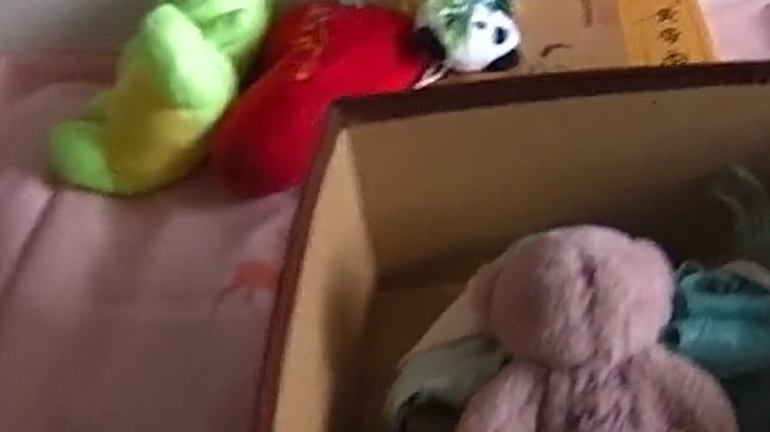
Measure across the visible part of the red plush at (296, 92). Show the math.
True size ≈ 14.2 cm
Edges: (214, 164), (394, 9)
Apparent size = √((394 - 214)² + (164 - 9)²) = 238 px
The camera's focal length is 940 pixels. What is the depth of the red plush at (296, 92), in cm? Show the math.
Depth = focal length · true size / apparent size = 940 · 14.2 / 238 = 56.1 cm
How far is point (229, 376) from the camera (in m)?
0.435
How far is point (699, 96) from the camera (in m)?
0.370
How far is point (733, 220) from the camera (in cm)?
39.5
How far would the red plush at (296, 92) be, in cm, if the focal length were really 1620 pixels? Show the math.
Depth = focal length · true size / apparent size = 1620 · 14.2 / 238 = 96.7 cm
